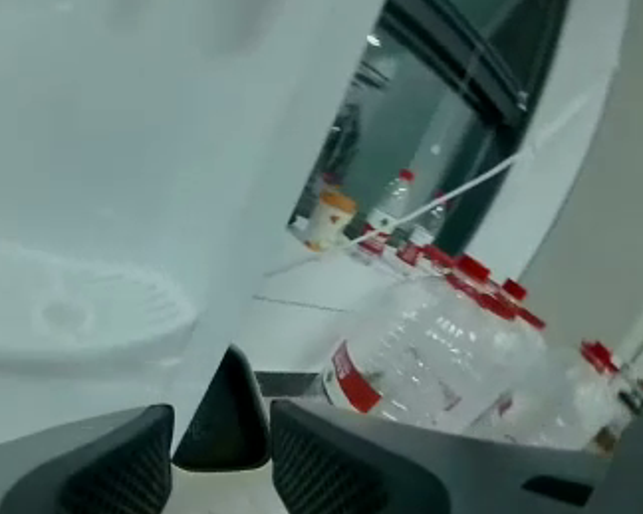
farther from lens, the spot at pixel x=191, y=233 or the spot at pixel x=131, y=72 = The spot at pixel x=191, y=233
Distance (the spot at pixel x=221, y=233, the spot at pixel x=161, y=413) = 9 cm
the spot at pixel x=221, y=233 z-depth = 14 cm
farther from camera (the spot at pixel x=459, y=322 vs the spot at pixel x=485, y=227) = The spot at pixel x=485, y=227
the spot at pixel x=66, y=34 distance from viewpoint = 8 cm
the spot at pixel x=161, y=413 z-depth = 8 cm
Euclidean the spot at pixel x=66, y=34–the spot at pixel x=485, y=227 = 135 cm
